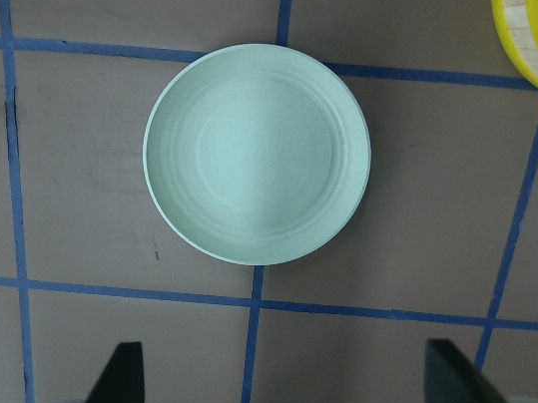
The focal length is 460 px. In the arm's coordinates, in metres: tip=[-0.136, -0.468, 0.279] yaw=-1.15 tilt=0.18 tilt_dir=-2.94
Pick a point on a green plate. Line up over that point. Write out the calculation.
Green plate: at (257, 153)
Where the gripper would land: (270, 165)
Offset right in the picture ≈ -0.012 m
Offset up in the picture ≈ 0.012 m
Picture right, in the arm's axes = (cos(yaw), sin(yaw)) = (cos(-1.15), sin(-1.15)) = (0.408, -0.913)
Picture up, in the arm's axes = (-sin(yaw), cos(yaw)) = (0.913, 0.408)
Move = offset right · picture right + offset up · picture up = -0.012 · (0.408, -0.913) + 0.012 · (0.913, 0.408) = (0.006, 0.016) m
Goal = tip + move = (-0.136, -0.468) + (0.006, 0.016) = (-0.130, -0.452) m
Length of the move = √(0.006² + 0.016²) = 0.017 m
Lined up before the move (within 0.02 m)? 0.017 < 0.02, so yes
